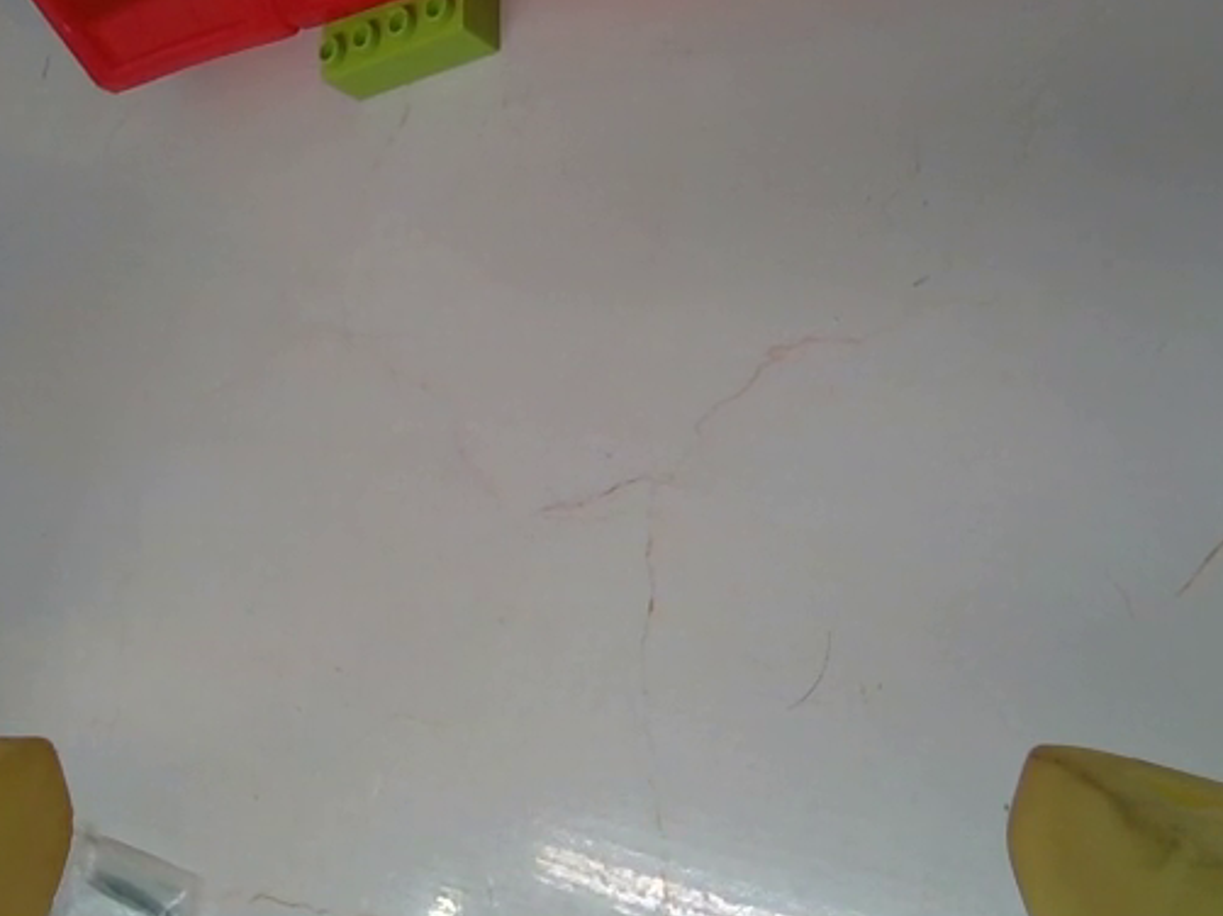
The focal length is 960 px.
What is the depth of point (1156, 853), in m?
0.074
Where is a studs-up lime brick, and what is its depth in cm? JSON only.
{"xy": [442, 30], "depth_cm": 29.7}
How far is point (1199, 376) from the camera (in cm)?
19.4
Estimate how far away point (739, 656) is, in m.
0.247
